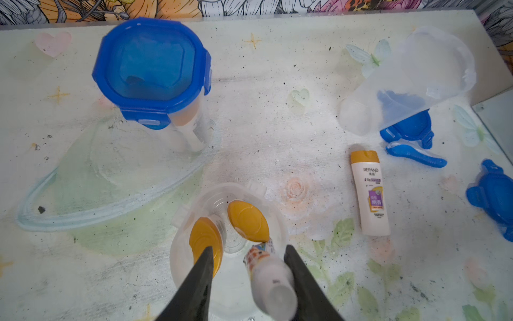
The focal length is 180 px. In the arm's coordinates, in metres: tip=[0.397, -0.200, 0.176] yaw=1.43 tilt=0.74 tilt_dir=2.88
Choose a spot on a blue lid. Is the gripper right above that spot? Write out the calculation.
Blue lid: pixel (151, 63)
Where the gripper would land: (251, 257)
Offset right in the picture ~ -0.081 m
Offset up in the picture ~ 0.134 m
Picture right, in the arm's axes = (cos(yaw), sin(yaw)) = (cos(1.43), sin(1.43)) = (0.140, 0.990)
Picture up, in the arm's axes = (-sin(yaw), cos(yaw)) = (-0.990, 0.140)
Move = offset right * picture right + offset up * picture up = -0.081 * (0.140, 0.990) + 0.134 * (-0.990, 0.140) = (-0.144, -0.061) m
Target = tip + move = (0.397, -0.200) + (-0.144, -0.061) = (0.253, -0.261) m
Distance to move = sqrt((-0.144)**2 + (-0.061)**2) = 0.156 m
Lined up (within 0.02 m)? 0.156 >= 0.02, so no
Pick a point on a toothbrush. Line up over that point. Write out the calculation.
Toothbrush: pixel (416, 157)
Where the gripper would land: (251, 257)
Offset right in the picture ~ 0.303 m
Offset up in the picture ~ 0.101 m
Picture right, in the arm's axes = (cos(yaw), sin(yaw)) = (cos(1.43), sin(1.43)) = (0.140, 0.990)
Picture up, in the arm's axes = (-sin(yaw), cos(yaw)) = (-0.990, 0.140)
Move = offset right * picture right + offset up * picture up = 0.303 * (0.140, 0.990) + 0.101 * (-0.990, 0.140) = (-0.058, 0.314) m
Target = tip + move = (0.397, -0.200) + (-0.058, 0.314) = (0.339, 0.114) m
Distance to move = sqrt((-0.058)**2 + 0.314**2) = 0.319 m
Lined up to begin with (within 0.02 m)? 0.319 >= 0.02, so no
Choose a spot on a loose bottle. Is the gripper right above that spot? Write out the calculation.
Loose bottle: pixel (370, 194)
Where the gripper would land: (251, 257)
Offset right in the picture ~ 0.192 m
Offset up in the picture ~ 0.040 m
Picture right, in the arm's axes = (cos(yaw), sin(yaw)) = (cos(1.43), sin(1.43)) = (0.140, 0.990)
Picture up, in the arm's axes = (-sin(yaw), cos(yaw)) = (-0.990, 0.140)
Move = offset right * picture right + offset up * picture up = 0.192 * (0.140, 0.990) + 0.040 * (-0.990, 0.140) = (-0.013, 0.196) m
Target = tip + move = (0.397, -0.200) + (-0.013, 0.196) = (0.384, -0.004) m
Distance to move = sqrt((-0.013)**2 + 0.196**2) = 0.196 m
Lined up (within 0.02 m)? 0.196 >= 0.02, so no
